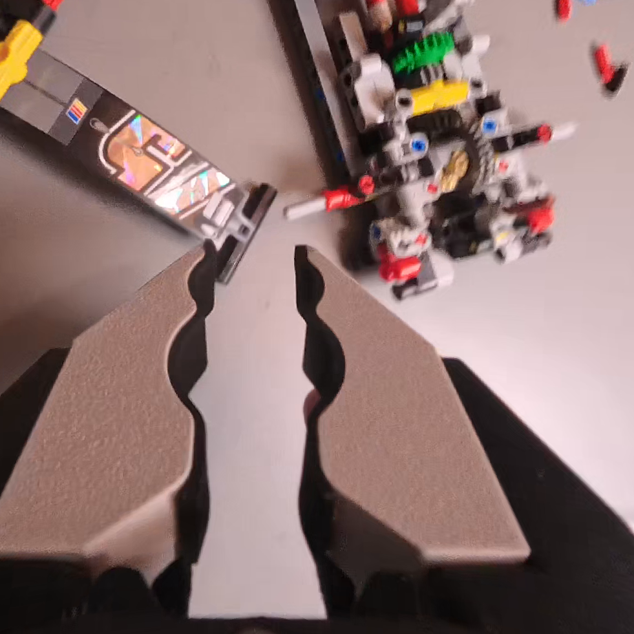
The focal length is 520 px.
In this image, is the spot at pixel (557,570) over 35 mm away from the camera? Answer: Yes
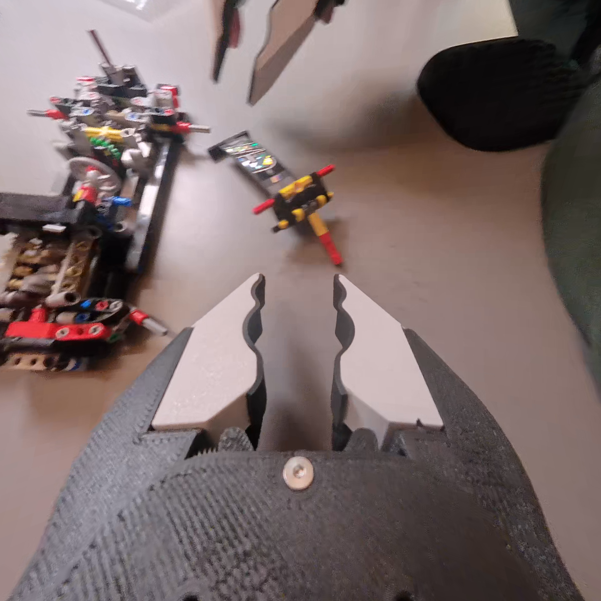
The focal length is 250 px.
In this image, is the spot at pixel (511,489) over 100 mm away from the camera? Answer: No
